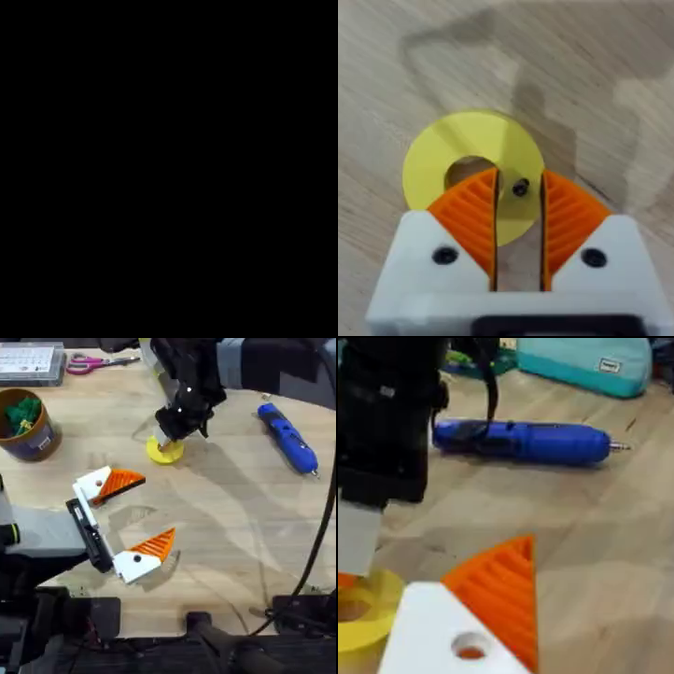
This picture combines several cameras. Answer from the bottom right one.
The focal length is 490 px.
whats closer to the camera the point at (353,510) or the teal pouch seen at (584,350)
the point at (353,510)
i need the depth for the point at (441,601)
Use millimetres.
147 millimetres
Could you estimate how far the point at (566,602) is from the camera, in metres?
0.39 metres
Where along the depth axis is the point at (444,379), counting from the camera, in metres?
0.80 metres
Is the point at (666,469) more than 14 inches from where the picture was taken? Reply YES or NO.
YES
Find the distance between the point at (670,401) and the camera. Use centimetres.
76 centimetres
